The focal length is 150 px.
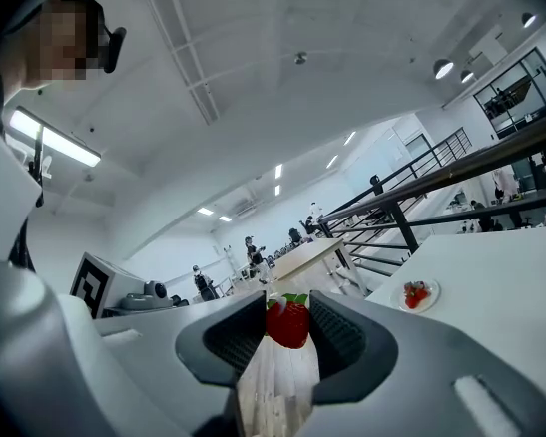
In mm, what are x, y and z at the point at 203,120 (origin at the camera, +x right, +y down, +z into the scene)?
(-1242, -1684, 2267)

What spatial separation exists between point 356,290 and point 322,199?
4379mm

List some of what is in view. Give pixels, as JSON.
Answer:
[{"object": "strawberry", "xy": [288, 324]}]

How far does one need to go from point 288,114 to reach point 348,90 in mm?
1589

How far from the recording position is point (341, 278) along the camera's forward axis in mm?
2147

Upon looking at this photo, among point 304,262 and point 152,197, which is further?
point 152,197

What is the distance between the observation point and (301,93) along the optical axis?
236.9 centimetres

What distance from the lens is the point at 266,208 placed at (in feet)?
18.651

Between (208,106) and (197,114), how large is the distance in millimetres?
224

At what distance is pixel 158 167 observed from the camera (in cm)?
227.4

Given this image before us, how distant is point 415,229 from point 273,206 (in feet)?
14.809

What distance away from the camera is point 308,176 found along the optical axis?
5.277 metres

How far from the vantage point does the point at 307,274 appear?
10.560 feet

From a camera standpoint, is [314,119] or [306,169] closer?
[314,119]

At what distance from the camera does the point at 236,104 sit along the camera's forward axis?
2333 mm

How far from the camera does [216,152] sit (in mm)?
2317

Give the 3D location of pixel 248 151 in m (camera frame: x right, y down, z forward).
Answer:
(-0.419, -1.090, 2.341)

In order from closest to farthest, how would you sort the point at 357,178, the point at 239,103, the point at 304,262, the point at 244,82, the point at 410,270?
the point at 410,270, the point at 304,262, the point at 244,82, the point at 239,103, the point at 357,178
